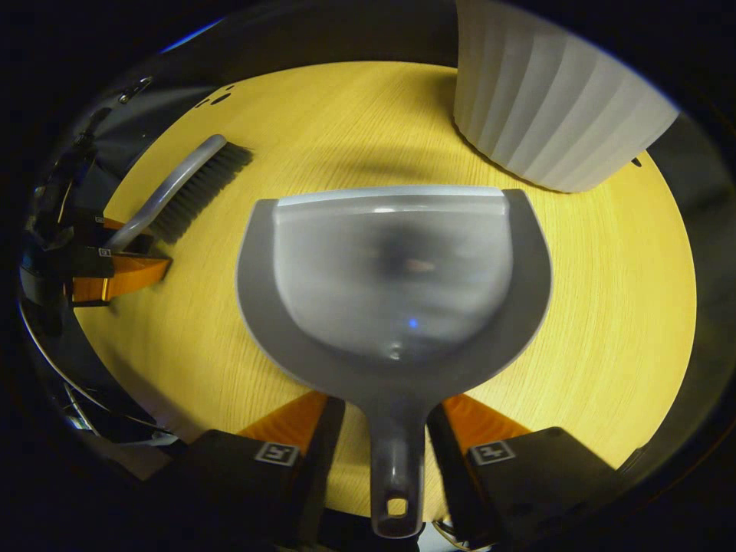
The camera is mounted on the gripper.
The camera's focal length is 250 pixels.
At what distance from the camera does the point at (330, 237) appear?
171 mm
The point at (408, 422) — depth?
97 mm
How much deeper does the point at (228, 156) sit in the image than the point at (572, 389)?
69 mm
Say which is nearer to the lens: the point at (386, 179) or the point at (428, 271).
the point at (428, 271)
Tell me how far into the scene the point at (581, 241) sits, measured from the camera.
159 mm
How far is the point at (428, 271) from the point at (408, 422)?
106 mm
